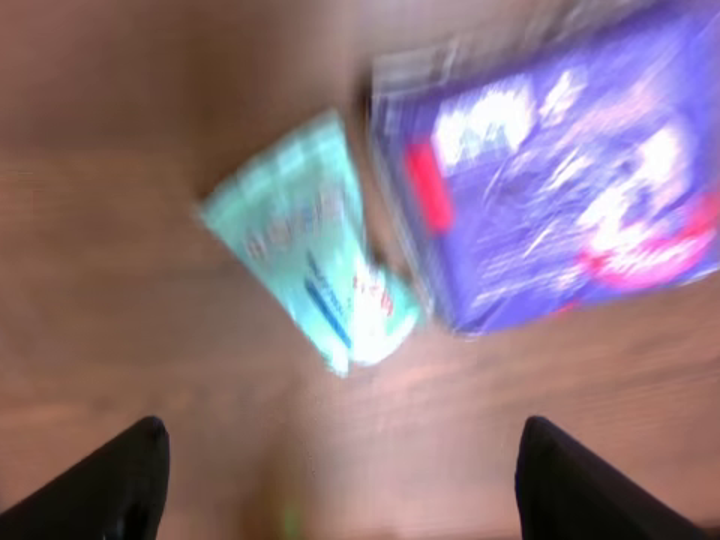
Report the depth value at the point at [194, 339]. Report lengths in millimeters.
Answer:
304 mm
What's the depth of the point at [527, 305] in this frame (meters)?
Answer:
0.243 m
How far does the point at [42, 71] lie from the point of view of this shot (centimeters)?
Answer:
23.2 cm
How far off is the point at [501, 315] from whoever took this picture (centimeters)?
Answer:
24.5 cm
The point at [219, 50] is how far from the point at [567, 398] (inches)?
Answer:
12.1 in
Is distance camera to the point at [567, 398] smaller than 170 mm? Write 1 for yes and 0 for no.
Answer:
0
